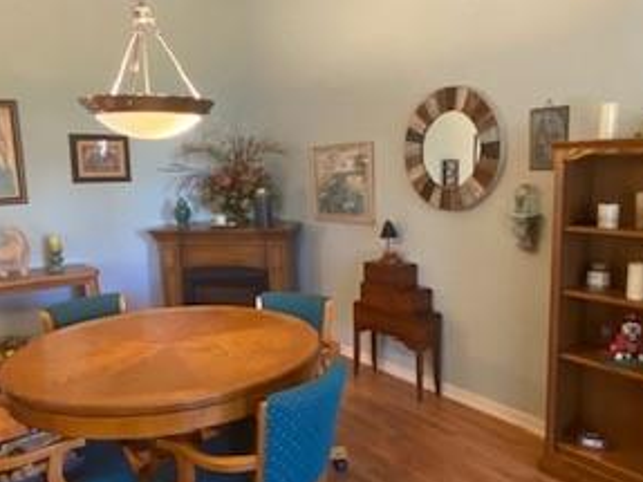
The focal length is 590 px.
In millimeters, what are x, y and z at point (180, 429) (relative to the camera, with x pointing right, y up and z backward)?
(-460, -612, -1892)

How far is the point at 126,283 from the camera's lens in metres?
4.95

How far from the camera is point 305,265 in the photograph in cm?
509

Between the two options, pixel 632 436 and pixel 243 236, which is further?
pixel 243 236

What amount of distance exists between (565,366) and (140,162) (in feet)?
11.9

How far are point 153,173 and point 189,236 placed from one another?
0.73m

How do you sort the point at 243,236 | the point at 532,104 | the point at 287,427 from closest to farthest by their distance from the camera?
the point at 287,427, the point at 532,104, the point at 243,236

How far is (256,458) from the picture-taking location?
1.80m

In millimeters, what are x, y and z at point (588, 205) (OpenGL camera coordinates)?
(1299, 172, -2873)

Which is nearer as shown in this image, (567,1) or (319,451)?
(319,451)

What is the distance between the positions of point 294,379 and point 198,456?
0.50 m

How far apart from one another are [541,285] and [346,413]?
140 cm

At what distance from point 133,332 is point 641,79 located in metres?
2.59

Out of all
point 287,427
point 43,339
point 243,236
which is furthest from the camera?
point 243,236

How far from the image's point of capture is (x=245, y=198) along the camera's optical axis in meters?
4.87

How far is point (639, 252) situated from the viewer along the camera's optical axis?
2795 mm

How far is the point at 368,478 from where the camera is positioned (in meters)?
2.89

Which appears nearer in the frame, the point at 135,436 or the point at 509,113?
the point at 135,436

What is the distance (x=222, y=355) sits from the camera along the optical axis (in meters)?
2.32

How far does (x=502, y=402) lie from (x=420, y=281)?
0.93m

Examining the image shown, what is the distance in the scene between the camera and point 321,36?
14.9 ft

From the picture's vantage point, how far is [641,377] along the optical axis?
8.44 ft

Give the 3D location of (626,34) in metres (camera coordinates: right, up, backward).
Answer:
(1.41, 0.95, -2.74)
